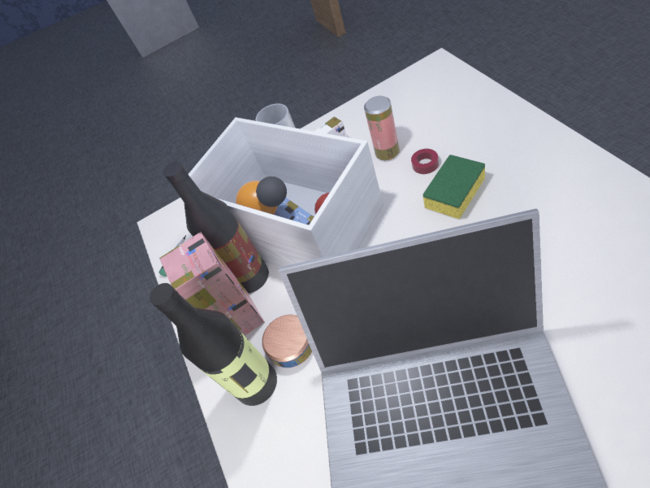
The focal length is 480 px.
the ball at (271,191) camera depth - 851 mm
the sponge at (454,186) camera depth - 875 mm
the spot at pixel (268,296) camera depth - 890 mm
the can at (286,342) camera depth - 784 mm
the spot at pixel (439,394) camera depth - 693 mm
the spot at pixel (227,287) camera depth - 750 mm
